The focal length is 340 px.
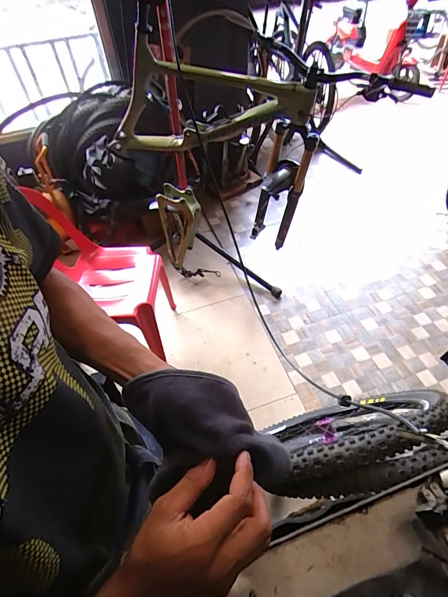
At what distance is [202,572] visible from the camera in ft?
0.872

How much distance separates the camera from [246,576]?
0.422 meters

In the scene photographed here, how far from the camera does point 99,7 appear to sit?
1.594 meters

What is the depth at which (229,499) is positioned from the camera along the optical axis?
283 millimetres

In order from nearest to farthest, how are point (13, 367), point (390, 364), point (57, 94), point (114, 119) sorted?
point (13, 367)
point (390, 364)
point (114, 119)
point (57, 94)

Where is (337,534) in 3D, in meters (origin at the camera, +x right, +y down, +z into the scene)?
(0.152, 0.316, 0.449)

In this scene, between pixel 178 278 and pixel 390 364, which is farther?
pixel 178 278

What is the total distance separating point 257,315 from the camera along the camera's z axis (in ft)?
5.696

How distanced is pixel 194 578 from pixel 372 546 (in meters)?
0.303

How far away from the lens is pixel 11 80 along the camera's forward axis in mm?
1996

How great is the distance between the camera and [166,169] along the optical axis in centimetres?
171.0

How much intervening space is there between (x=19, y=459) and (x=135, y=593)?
14.3 centimetres

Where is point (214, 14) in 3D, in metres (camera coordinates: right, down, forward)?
(-0.054, -1.554, 1.836)

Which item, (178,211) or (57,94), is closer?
(178,211)

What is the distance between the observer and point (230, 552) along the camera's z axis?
0.276 metres

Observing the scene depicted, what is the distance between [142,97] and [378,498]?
138.9cm

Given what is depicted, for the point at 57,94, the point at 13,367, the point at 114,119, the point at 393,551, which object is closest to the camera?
the point at 13,367

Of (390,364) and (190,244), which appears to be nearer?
(390,364)

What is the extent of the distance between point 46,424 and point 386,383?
4.981 ft

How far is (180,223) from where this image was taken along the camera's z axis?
1.813 metres

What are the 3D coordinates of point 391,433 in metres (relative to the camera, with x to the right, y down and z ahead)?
(0.359, 0.290, 0.719)

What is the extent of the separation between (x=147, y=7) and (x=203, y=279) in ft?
3.791

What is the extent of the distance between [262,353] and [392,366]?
588 mm
